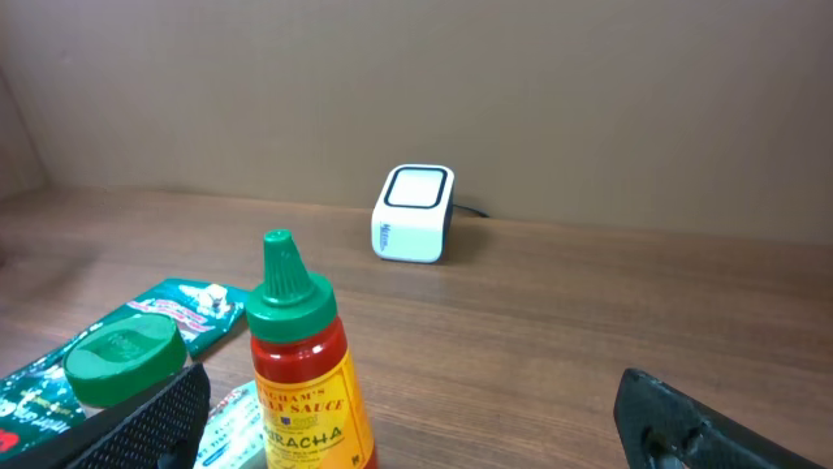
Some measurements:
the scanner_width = 0.095 meters
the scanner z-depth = 0.515 meters
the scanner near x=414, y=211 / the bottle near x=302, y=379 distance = 0.343 meters
